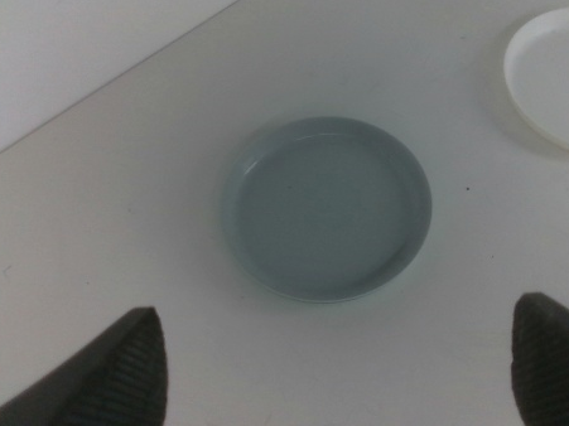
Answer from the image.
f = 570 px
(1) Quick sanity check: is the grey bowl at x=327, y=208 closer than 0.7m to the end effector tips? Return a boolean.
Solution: true
